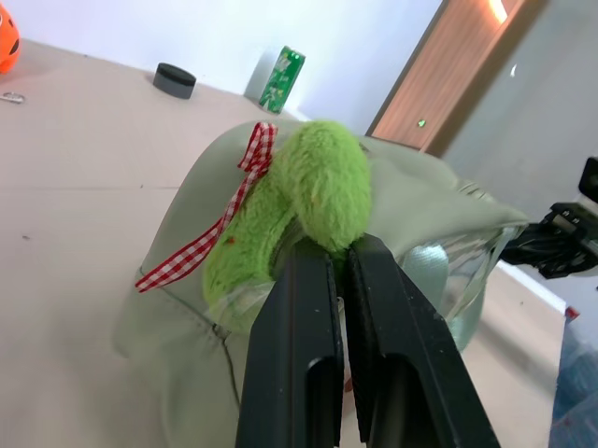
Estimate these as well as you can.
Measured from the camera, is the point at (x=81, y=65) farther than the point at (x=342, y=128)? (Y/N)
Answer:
Y
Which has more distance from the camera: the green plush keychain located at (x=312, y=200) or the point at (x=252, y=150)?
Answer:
the point at (x=252, y=150)
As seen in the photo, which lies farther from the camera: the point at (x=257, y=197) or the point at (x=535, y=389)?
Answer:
the point at (x=535, y=389)
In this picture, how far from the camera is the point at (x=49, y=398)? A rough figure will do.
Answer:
6 inches
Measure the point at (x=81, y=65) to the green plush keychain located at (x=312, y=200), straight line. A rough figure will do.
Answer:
24 inches
